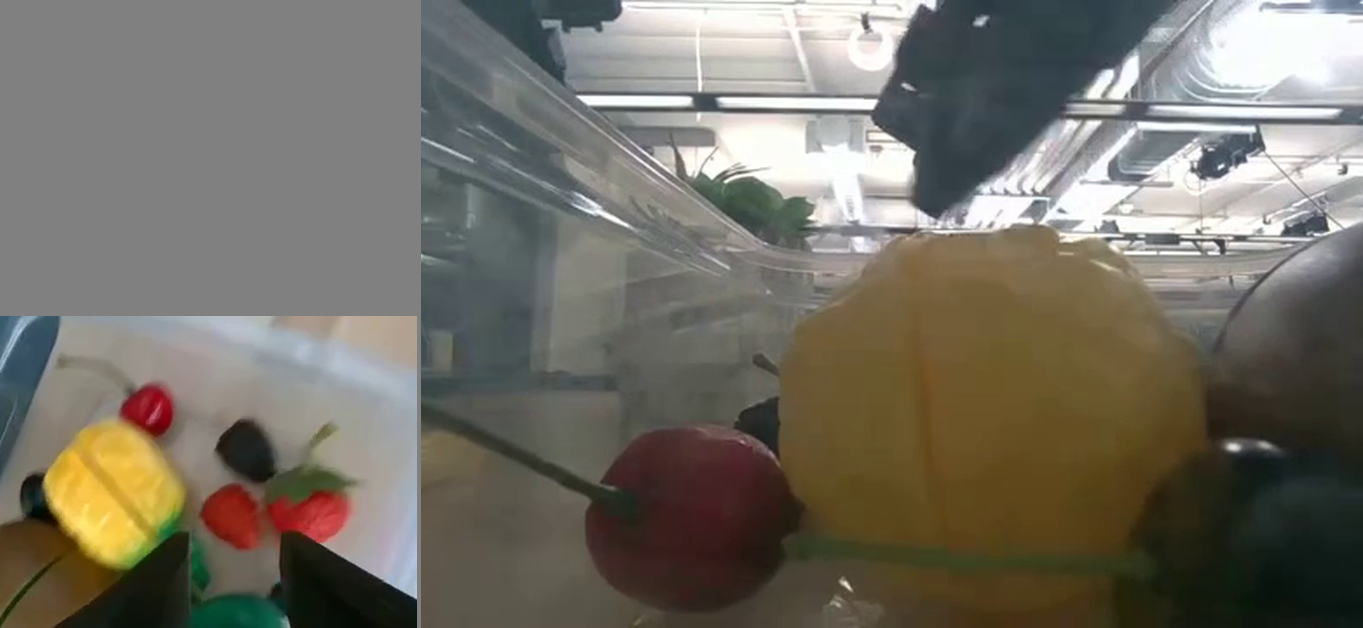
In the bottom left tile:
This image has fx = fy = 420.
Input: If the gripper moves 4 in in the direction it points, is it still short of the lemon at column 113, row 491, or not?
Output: Nope.
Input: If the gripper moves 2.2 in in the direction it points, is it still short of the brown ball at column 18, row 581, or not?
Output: Nope.
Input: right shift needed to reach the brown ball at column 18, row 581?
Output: Nope.
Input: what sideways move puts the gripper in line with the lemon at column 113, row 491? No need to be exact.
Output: Left: 0.04 m.
